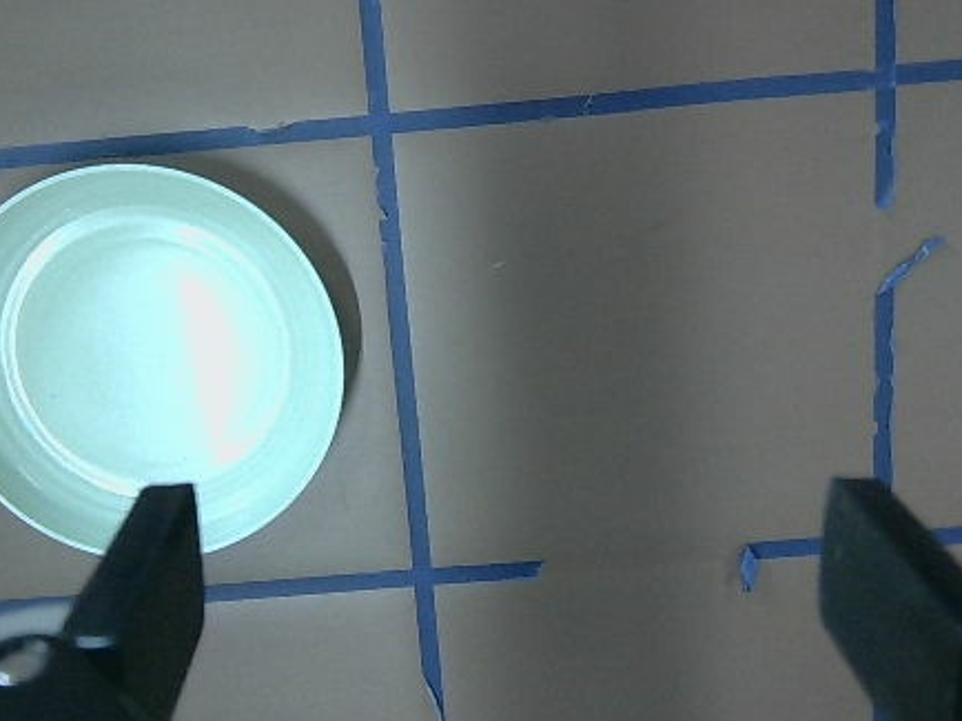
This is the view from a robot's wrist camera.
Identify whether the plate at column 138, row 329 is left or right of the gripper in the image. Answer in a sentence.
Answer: That's left.
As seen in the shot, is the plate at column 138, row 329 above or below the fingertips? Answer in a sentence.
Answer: In the shot, the plate at column 138, row 329 is above the fingertips.
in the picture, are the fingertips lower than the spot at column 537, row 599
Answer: No.
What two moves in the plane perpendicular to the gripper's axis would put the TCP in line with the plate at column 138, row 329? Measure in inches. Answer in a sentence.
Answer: Shift 6.5 inches left and 2.7 inches down.
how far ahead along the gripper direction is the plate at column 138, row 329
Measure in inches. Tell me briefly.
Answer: 13.4 inches along the approach axis.
